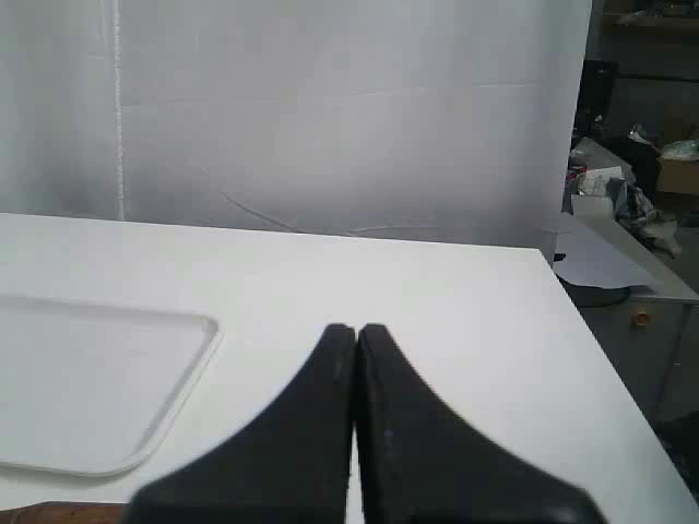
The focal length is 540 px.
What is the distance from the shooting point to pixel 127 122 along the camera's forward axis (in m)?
0.79

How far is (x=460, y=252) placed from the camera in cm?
70.9

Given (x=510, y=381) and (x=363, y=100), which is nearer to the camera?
(x=510, y=381)

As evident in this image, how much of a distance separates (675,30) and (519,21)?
10.946 feet

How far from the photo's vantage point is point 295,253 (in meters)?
0.67

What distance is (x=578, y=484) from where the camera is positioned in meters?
0.37

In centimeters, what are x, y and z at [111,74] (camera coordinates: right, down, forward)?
(-33.5, -23.5, 76.7)

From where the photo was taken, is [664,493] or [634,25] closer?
[664,493]

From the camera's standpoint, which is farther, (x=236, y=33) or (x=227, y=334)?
(x=236, y=33)

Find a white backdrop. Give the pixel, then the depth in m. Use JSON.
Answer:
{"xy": [329, 109], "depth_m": 0.773}

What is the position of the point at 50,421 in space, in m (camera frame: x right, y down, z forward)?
(-0.214, 0.130, 0.391)

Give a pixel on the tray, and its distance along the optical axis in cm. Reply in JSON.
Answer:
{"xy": [99, 377], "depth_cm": 43.8}

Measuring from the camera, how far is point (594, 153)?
3131mm

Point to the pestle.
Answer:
(60, 513)

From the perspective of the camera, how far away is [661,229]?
271.4cm

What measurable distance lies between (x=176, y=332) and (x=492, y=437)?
29.1 cm

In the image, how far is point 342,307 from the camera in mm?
562

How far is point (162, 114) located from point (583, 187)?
259.2cm

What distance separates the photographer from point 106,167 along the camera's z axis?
818 mm

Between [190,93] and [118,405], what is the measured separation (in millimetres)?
498
